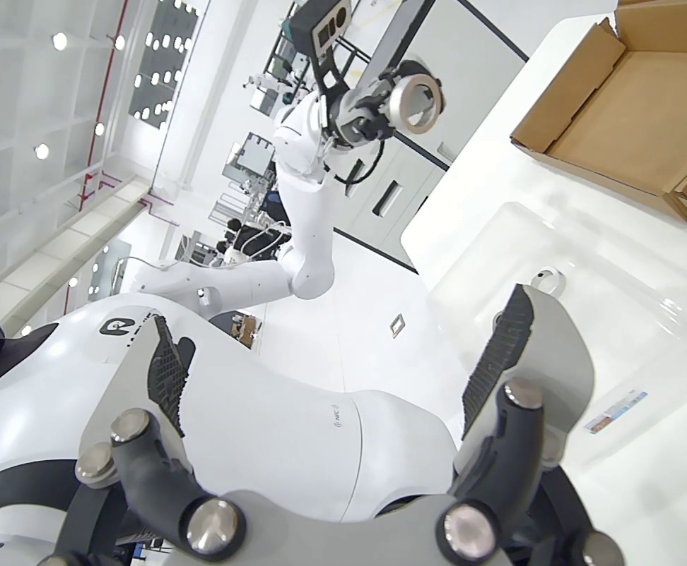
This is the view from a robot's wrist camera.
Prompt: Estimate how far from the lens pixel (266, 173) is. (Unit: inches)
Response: Its depth is about 176 in.

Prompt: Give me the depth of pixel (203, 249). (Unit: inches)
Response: Looks like 206 in.

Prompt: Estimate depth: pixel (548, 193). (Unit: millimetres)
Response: It's 549 mm away.

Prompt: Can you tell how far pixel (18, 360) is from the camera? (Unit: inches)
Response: 14 in, roughly.

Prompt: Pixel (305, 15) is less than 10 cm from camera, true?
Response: No

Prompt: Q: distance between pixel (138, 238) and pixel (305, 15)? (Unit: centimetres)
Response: I'd say 609 cm.

